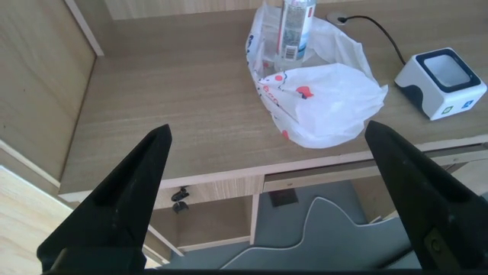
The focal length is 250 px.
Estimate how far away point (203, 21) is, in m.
0.625
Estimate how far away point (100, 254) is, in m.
0.067
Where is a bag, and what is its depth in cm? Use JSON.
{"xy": [321, 96], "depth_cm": 34.3}
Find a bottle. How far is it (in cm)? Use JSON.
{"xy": [288, 40], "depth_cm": 44.9}
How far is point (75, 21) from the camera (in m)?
0.474
